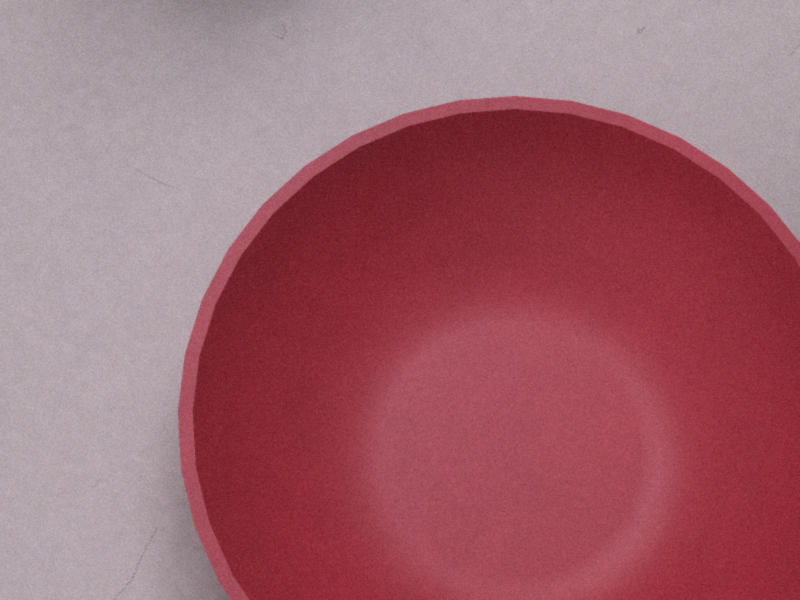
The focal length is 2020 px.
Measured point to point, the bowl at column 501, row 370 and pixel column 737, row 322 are 53 millimeters apart.
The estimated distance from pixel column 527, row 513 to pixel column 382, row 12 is 125 millimeters.
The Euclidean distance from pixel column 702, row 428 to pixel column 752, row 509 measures 23 millimeters.
